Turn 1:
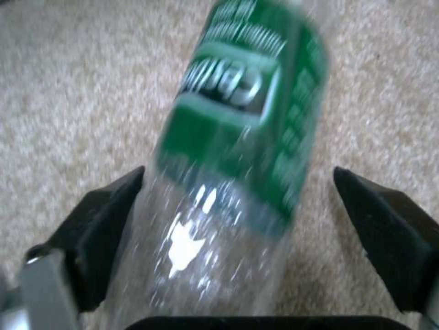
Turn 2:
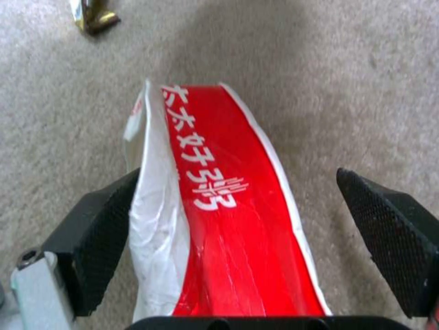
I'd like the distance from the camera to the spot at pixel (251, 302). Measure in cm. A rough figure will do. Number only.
9

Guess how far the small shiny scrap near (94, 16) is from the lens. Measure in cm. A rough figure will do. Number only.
26

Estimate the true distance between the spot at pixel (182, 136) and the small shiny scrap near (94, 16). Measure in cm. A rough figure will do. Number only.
22

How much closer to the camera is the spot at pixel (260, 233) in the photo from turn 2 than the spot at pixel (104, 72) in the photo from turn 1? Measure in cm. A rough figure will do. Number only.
4

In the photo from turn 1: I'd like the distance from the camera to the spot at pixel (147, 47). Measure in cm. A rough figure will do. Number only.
15

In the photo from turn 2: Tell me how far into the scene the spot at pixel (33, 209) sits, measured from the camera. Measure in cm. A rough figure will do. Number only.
16

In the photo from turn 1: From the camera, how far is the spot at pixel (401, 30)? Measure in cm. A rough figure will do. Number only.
16

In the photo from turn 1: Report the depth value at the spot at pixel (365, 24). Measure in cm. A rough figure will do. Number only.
16

